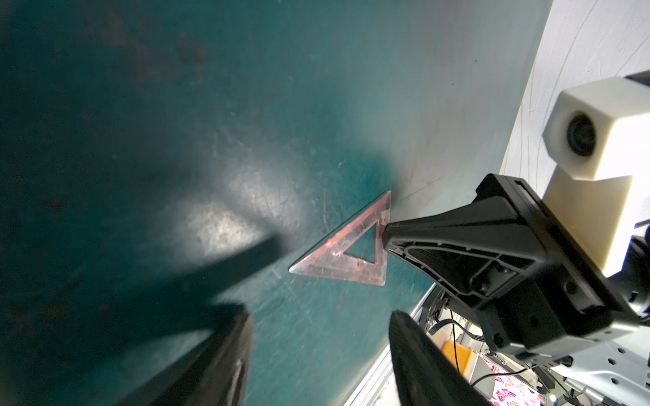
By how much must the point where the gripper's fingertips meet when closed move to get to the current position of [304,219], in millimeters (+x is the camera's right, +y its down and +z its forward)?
(-8, -41, 9)

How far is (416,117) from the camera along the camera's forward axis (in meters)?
0.154

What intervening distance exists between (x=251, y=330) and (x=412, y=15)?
16.4cm

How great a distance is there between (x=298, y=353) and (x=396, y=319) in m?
0.073

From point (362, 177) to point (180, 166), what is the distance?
0.295 feet

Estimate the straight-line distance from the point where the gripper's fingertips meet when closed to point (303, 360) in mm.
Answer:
61

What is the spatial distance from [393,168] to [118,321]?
14.5 cm

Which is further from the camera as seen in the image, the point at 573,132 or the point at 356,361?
the point at 356,361

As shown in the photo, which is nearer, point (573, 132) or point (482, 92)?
point (573, 132)

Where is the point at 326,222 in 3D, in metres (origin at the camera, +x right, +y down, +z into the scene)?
(0.002, 0.012, 0.117)

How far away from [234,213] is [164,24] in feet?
0.165

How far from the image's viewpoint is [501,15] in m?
0.220

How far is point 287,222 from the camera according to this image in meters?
0.097

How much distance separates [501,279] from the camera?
13.7 centimetres

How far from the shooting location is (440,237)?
136mm

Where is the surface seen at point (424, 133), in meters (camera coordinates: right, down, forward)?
(0.077, -0.045, 0.171)

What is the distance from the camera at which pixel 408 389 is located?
0.083 meters

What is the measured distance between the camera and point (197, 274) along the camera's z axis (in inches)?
2.96

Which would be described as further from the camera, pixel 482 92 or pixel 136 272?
pixel 482 92

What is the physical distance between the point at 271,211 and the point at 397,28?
0.343 feet

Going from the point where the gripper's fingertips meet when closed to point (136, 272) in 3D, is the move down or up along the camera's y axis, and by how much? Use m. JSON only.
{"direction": "up", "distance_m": 0.031}

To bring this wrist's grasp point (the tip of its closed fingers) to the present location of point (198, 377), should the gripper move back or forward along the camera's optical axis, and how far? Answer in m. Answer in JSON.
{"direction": "back", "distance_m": 0.032}

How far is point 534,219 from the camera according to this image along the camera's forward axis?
137 millimetres

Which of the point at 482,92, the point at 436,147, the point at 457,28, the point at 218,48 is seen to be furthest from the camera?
the point at 482,92

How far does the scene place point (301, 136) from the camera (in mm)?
90

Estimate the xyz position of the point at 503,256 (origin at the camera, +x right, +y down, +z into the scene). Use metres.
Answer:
(0.106, 0.032, 0.132)

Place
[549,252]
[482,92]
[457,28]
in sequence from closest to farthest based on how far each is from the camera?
[549,252], [457,28], [482,92]
